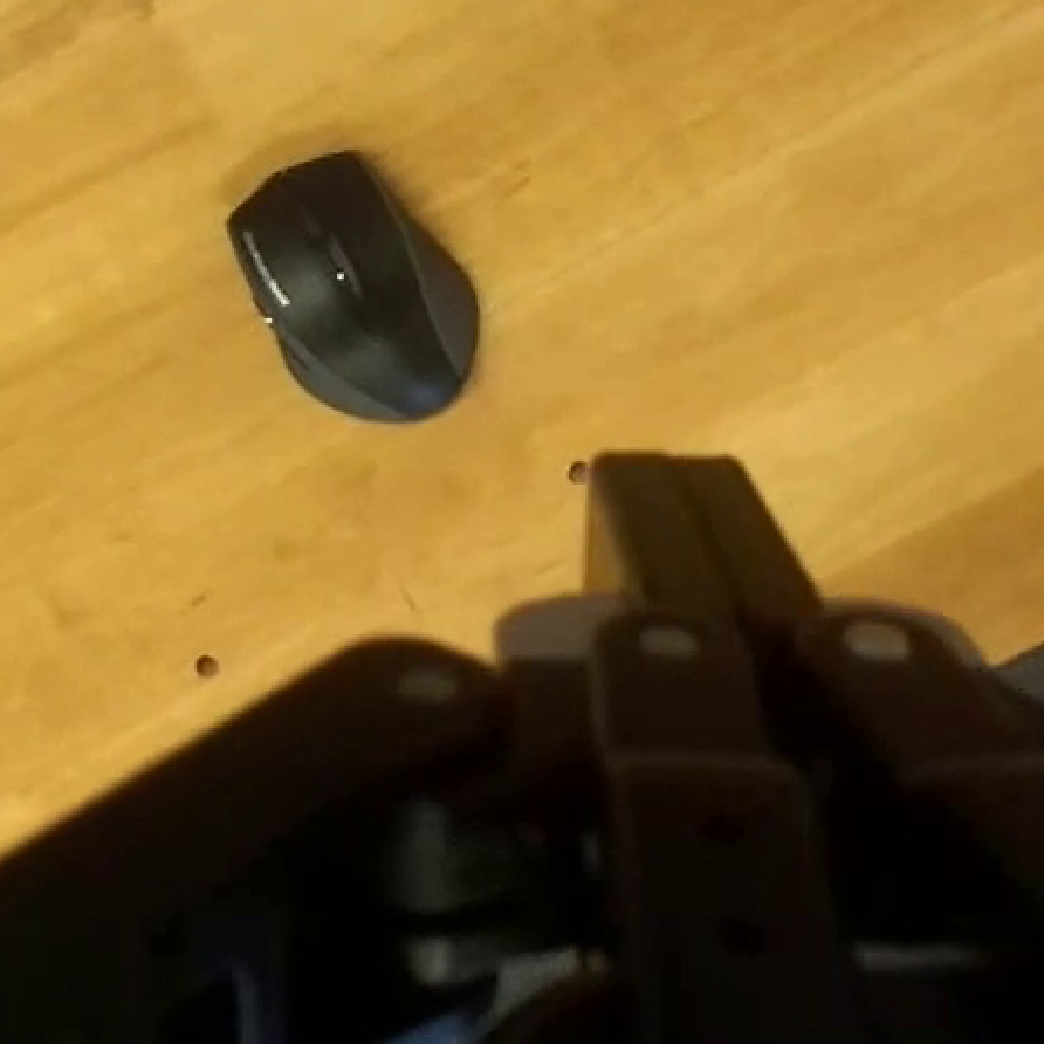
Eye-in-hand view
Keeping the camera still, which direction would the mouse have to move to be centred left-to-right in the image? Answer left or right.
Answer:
right
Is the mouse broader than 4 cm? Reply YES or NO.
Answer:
YES
